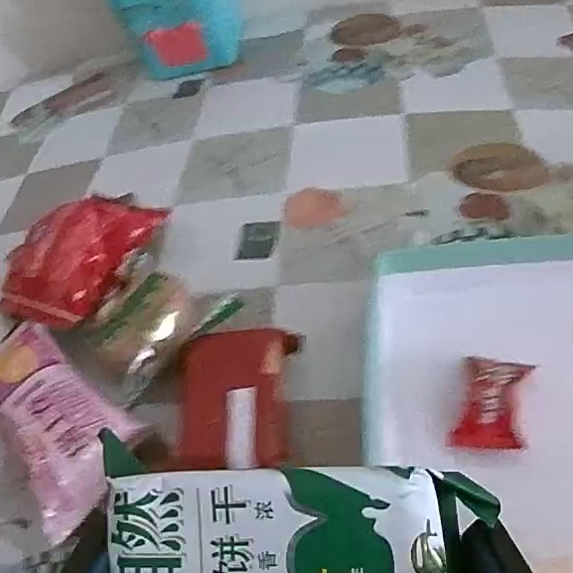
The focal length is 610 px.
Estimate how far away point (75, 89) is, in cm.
43.9
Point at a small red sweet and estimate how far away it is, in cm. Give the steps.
Location: (491, 403)
Edge pixels: (484, 452), (497, 360)
Span in the image = sqrt((497 - 484)**2 + (452 - 360)**2) = 93 px
Physical span ~ 3.5 cm
Distance from the camera = focal length * physical span / span in the image = 610 * 3.5 / 93 = 23.0 cm
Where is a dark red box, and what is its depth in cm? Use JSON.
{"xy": [232, 403], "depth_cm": 23.3}
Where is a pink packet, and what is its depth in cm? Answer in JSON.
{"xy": [47, 423], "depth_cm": 23.9}
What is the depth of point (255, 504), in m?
0.10
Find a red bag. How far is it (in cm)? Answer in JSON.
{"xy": [81, 259], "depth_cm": 28.5}
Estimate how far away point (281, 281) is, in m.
0.29
